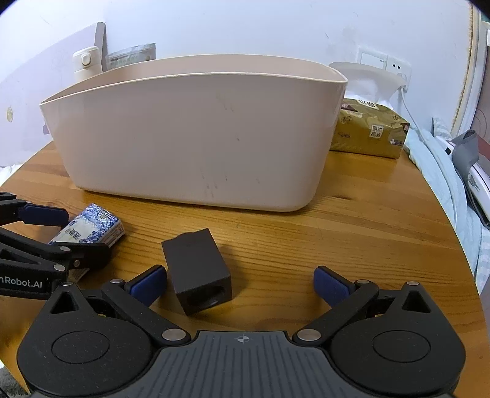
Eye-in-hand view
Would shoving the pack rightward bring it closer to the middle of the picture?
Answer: yes
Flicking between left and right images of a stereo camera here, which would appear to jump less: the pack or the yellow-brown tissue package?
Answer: the yellow-brown tissue package
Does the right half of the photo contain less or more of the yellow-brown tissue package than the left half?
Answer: more
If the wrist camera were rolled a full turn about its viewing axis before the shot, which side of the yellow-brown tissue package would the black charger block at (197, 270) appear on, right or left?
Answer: left
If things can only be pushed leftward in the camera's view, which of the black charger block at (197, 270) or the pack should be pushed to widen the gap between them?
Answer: the pack
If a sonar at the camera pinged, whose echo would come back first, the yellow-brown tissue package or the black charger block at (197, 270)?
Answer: the black charger block
